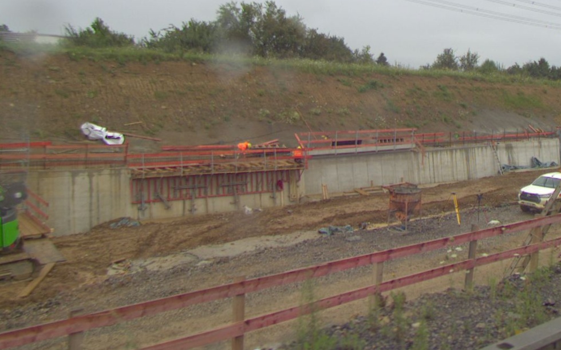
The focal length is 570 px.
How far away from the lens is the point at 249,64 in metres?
44.4

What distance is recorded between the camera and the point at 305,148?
3483 centimetres

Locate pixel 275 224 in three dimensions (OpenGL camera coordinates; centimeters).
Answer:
(-19, -212, -2634)

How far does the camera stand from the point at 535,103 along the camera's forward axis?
2256 inches

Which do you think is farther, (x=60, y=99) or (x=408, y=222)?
(x=60, y=99)

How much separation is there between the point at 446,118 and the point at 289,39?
1904 centimetres

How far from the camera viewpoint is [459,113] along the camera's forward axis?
49.5 meters

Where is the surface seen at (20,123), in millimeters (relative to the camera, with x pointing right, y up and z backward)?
(-13461, 2671, -31806)

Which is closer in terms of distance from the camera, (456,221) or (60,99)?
(456,221)

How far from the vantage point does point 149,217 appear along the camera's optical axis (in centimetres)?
3114

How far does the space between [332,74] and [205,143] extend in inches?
653

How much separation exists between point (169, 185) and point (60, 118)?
728 cm

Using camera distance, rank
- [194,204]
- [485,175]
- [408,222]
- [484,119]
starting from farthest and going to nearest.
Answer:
[484,119] > [485,175] > [194,204] > [408,222]

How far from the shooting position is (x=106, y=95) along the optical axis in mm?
35975

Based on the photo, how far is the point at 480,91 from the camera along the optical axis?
180ft

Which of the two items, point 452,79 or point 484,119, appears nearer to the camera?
point 484,119

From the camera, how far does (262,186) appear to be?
113 feet

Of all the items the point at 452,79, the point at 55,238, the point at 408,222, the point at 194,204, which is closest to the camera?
the point at 55,238

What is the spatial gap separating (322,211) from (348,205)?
2.32 m

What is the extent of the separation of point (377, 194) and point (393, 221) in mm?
5575

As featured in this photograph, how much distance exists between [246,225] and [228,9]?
39.7 m

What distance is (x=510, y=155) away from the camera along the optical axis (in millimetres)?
46862

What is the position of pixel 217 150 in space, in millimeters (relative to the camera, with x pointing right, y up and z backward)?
(-3373, 1335, -31973)
